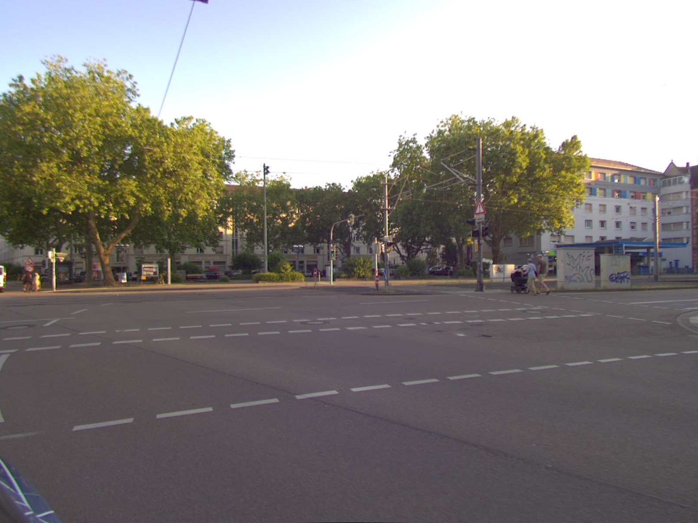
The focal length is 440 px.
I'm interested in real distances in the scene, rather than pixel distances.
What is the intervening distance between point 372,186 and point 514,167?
30071 mm

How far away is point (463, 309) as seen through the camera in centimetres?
1469

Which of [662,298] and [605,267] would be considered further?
[605,267]

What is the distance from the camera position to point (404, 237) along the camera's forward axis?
65970 mm

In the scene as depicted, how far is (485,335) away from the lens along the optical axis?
30.5 ft

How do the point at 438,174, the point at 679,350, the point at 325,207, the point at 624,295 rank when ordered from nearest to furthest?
the point at 679,350, the point at 624,295, the point at 438,174, the point at 325,207

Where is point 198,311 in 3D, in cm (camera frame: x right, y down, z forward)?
(-511, 165, 1488)

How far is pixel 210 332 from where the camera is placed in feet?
32.9

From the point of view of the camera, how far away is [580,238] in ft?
246

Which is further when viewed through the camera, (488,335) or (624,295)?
(624,295)

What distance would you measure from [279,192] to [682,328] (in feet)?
219

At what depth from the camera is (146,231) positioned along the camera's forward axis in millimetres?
54918

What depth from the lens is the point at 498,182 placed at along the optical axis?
187 feet

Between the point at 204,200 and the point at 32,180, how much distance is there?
12.6m

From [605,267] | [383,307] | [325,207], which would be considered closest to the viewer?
[383,307]

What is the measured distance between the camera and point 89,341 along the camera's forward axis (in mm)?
10152

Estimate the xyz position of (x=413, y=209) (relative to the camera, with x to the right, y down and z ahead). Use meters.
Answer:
(8.20, -6.41, 54.86)

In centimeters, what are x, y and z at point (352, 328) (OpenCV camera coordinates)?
(9, 156, 1044)

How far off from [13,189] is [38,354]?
123ft

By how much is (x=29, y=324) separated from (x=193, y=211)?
92.0 ft

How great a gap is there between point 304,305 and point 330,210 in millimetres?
58730

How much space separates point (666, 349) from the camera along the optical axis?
7.90 m

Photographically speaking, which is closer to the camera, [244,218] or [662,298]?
[662,298]
